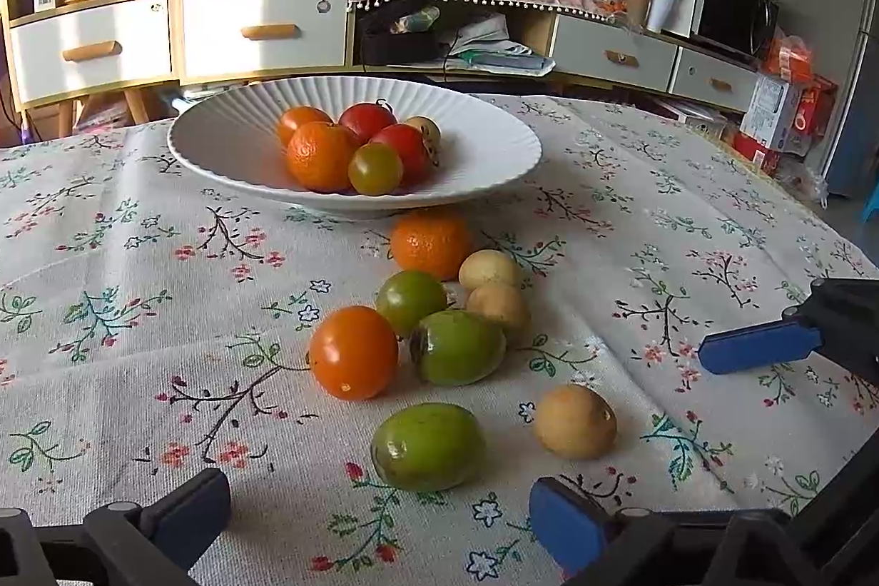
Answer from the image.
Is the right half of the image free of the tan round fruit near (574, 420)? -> no
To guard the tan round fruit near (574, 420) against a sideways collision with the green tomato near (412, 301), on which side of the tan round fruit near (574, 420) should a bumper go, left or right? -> left
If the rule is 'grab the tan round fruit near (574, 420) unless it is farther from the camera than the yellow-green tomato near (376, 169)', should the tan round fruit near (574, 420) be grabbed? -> yes
